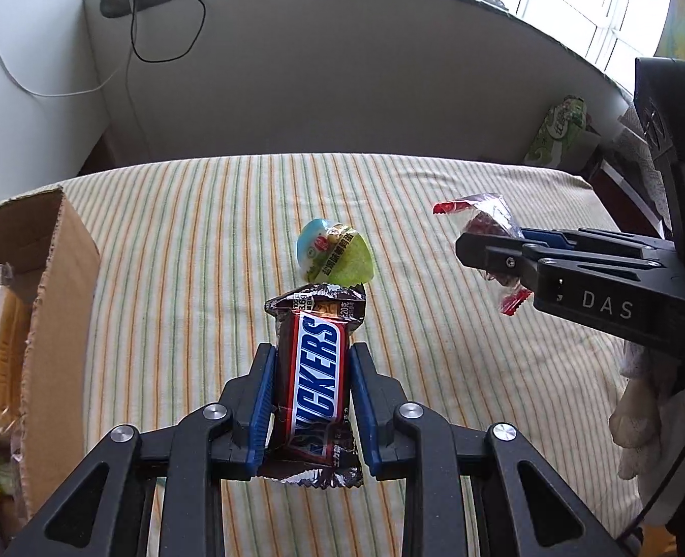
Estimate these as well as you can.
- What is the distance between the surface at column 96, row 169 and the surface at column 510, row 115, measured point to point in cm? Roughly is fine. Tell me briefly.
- Around 106 centimeters, point to point.
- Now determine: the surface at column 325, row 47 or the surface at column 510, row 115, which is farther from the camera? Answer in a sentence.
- The surface at column 510, row 115 is further.
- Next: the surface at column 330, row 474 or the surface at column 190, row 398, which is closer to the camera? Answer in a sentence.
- The surface at column 330, row 474 is nearer.
